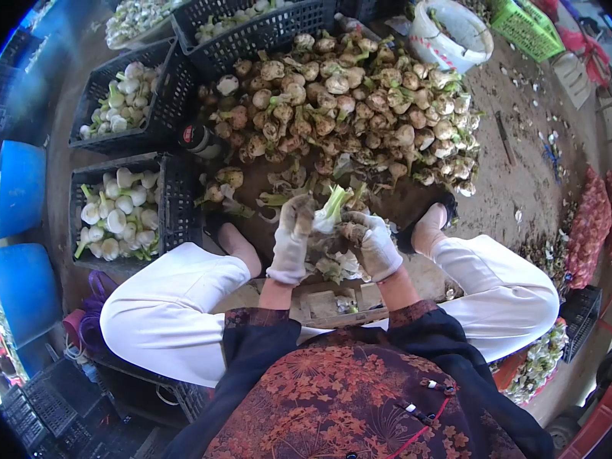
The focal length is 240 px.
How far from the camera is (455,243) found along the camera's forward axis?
18.66 inches

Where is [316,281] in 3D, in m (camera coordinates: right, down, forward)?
(0.031, 0.151, 0.680)

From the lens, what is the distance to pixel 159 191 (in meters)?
0.449

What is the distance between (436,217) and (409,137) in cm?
22.9

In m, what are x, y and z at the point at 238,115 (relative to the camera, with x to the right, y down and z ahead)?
(-0.176, -0.293, 0.546)

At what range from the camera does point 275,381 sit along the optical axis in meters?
0.243

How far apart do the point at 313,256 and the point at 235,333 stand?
351 mm

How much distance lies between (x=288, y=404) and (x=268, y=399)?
0.029 m

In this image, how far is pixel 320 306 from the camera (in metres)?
0.700

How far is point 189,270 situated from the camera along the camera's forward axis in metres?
0.434

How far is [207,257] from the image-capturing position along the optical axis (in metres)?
0.509

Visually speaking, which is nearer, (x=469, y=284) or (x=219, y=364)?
(x=219, y=364)

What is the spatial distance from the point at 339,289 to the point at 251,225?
31.5cm

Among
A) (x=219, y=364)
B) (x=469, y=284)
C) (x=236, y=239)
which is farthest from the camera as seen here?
(x=236, y=239)

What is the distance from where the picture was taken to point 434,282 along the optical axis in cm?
67.4

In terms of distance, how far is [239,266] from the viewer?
1.757 feet

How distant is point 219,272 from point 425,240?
498 millimetres

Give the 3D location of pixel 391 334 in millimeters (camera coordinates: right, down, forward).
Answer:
(145, 179, 357)

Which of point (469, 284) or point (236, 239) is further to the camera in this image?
point (236, 239)

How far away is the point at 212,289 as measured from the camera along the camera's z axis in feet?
1.438

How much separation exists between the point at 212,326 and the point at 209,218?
1.297ft

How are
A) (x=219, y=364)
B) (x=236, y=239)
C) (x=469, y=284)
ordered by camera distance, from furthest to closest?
(x=236, y=239) > (x=469, y=284) > (x=219, y=364)
